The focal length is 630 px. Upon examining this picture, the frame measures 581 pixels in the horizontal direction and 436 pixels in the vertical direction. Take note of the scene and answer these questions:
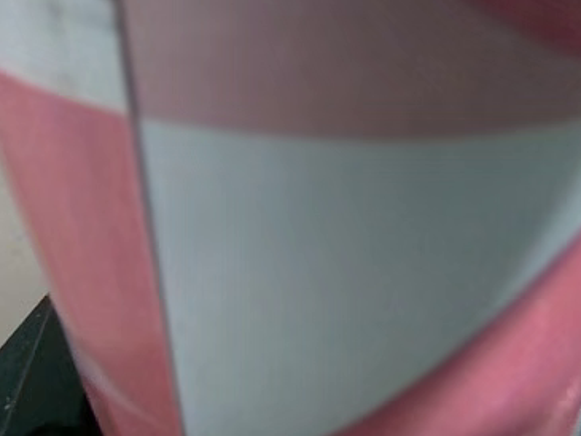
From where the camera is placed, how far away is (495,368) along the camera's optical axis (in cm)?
6.2

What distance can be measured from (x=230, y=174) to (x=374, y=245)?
1.4cm

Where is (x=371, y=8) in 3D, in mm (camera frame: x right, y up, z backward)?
(6, 16, -46)

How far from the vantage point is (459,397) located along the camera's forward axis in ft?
0.204

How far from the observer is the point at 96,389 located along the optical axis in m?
0.065

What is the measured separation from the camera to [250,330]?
58mm

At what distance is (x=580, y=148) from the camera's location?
5.8 cm

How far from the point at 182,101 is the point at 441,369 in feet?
0.115

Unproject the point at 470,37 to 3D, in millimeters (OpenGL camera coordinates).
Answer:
(14, 14, -49)

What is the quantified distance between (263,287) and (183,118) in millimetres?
17

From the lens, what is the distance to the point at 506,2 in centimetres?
4.9

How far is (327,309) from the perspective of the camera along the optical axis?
57 millimetres

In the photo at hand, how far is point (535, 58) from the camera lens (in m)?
0.052

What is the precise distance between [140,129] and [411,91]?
0.022 meters

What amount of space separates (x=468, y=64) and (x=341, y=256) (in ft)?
0.062

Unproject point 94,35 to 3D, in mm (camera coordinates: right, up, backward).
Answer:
(-16, 15, -48)

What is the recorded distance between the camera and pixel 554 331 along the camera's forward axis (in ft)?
0.210
